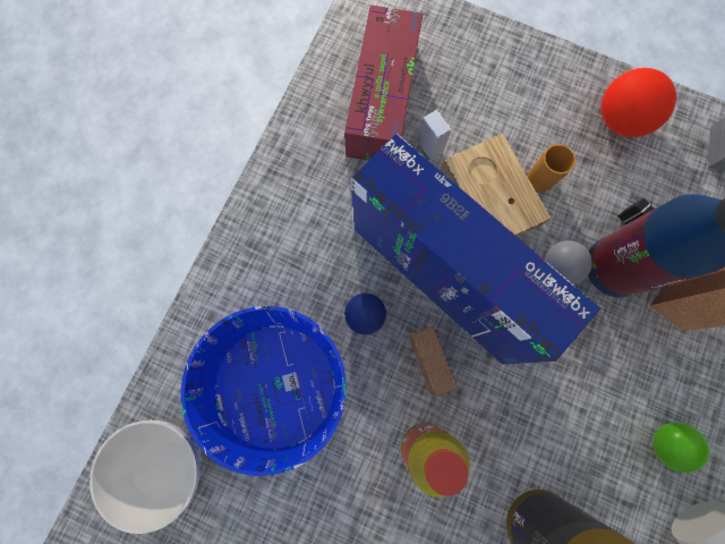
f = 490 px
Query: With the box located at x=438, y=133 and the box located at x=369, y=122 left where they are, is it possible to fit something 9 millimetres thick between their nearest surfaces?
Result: yes
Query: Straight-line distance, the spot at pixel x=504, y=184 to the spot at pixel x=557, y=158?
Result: 60 millimetres
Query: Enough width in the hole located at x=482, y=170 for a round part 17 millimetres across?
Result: yes
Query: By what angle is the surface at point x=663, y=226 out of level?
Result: 62 deg
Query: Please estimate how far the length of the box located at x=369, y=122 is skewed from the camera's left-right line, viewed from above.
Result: 80 deg
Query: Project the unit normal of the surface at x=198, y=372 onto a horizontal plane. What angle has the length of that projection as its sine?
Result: 80 deg
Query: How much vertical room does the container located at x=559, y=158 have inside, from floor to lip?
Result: 47 millimetres
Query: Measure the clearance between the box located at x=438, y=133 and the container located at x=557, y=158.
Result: 91 millimetres
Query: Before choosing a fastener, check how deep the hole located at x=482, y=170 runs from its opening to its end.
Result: 3 millimetres
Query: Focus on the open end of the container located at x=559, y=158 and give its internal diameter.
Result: 27 millimetres
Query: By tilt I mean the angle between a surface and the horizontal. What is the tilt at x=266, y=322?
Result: 78 deg
